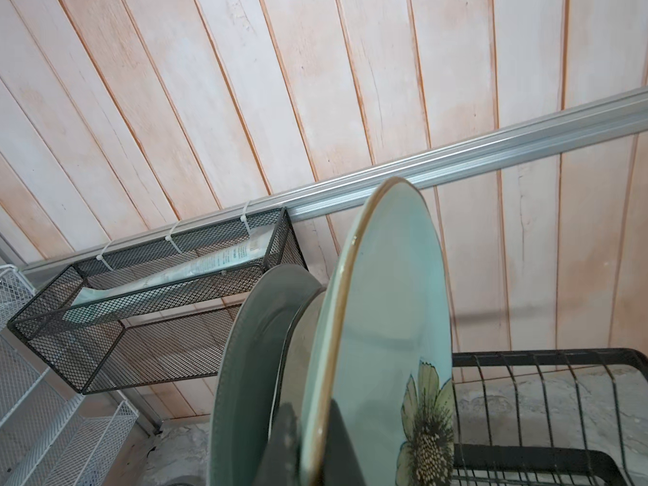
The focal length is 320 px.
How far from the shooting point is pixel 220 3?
0.328 m

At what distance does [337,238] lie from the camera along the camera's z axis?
0.462 meters

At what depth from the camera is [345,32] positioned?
339 mm

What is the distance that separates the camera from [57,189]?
0.433 metres

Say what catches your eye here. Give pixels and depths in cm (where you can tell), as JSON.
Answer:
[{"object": "cream plate", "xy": [300, 337]}, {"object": "teal plate", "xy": [250, 363], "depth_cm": 17.3}, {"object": "pale green sunflower plate", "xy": [385, 312]}]

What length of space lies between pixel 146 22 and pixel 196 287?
27.3 cm

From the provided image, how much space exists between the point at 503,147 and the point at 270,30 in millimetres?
271

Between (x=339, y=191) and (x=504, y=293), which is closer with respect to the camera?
(x=339, y=191)

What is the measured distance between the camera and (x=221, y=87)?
36.8 centimetres

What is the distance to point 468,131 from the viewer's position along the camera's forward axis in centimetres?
38.2

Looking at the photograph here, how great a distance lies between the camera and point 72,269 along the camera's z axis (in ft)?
1.453

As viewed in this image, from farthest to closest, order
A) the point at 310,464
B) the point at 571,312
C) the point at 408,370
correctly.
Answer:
the point at 571,312
the point at 408,370
the point at 310,464

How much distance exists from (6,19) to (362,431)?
0.513m

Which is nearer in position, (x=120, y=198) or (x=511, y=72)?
(x=511, y=72)

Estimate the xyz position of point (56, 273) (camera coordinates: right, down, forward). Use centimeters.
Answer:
(-39.6, 4.1, 45.9)

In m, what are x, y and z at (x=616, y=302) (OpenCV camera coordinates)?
(0.414, 0.079, 0.484)

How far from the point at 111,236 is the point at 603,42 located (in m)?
0.636

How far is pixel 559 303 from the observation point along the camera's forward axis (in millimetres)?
492
